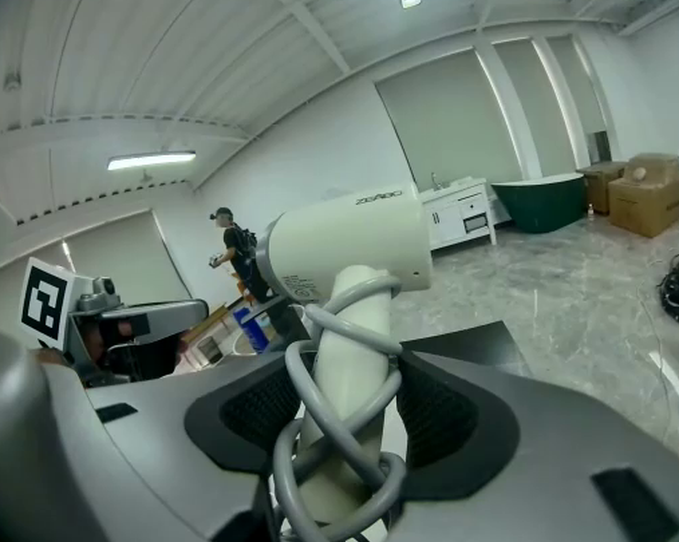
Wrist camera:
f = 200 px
Does the spot at pixel (521, 113) appear deeper in the image than the spot at pixel (253, 129)? Reply YES or NO. NO
In this picture, how far from the camera is the spot at pixel (423, 79) (feet)? Tell me briefly. Maybe 6.1ft.
Say the depth of the spot at pixel (192, 261). [feet] Tell me briefly. Approximately 11.6ft.
I want to know how far the spot at pixel (240, 351) is from the camera. [feet] Tell me briefly. About 4.6ft from the camera.
The spot at pixel (225, 167) — depth (feet)? Tell me briefly. That's 10.6ft.
